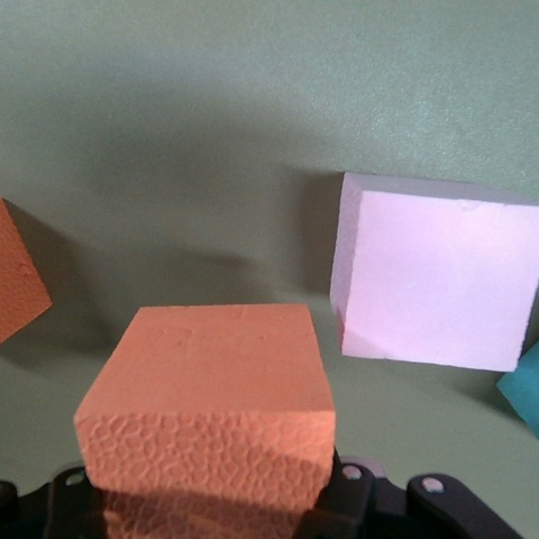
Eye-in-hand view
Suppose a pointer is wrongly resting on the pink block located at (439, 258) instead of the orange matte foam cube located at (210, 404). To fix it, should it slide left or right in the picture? left
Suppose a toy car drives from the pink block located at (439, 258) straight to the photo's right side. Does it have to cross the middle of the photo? no
